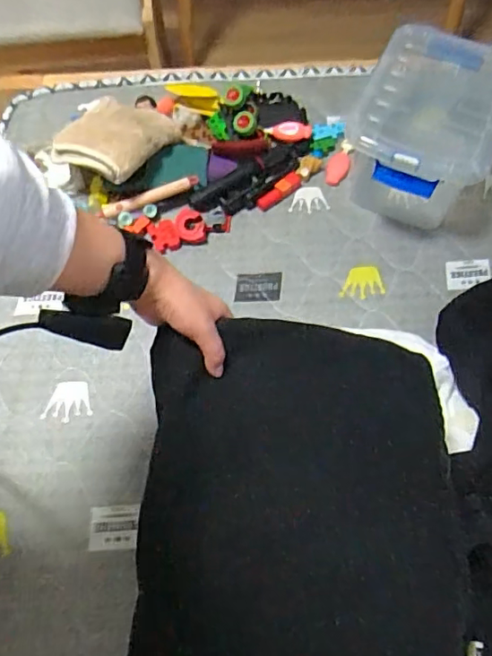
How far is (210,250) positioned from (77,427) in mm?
315

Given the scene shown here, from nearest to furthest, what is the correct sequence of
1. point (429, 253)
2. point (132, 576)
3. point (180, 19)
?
1. point (132, 576)
2. point (429, 253)
3. point (180, 19)

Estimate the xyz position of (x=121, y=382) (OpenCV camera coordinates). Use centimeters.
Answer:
(-16.9, 7.3, 74.0)

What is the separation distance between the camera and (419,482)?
52.5 cm

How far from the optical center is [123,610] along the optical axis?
629 mm

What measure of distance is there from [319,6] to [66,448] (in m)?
1.59

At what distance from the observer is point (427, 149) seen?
715mm

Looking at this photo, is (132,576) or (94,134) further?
(94,134)

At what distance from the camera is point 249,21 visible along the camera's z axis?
166.8 cm

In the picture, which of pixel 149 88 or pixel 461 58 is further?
pixel 149 88

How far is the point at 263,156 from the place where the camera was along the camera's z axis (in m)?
0.86

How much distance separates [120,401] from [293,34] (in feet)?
4.72

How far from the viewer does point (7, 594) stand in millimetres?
640

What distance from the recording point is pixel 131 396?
73.2 cm

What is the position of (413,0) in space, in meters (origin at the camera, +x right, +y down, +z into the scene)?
(0.525, -1.027, 1.633)

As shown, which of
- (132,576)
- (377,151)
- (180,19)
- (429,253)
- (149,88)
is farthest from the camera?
(180,19)

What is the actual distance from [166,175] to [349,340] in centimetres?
45.2

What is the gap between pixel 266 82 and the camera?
0.98m

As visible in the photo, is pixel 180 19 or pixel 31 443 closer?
pixel 31 443

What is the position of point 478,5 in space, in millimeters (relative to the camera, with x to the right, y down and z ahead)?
(841, -1168, 1887)

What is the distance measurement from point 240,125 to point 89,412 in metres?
0.48

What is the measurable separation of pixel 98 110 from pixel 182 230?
0.747 ft

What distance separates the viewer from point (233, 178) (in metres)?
0.84
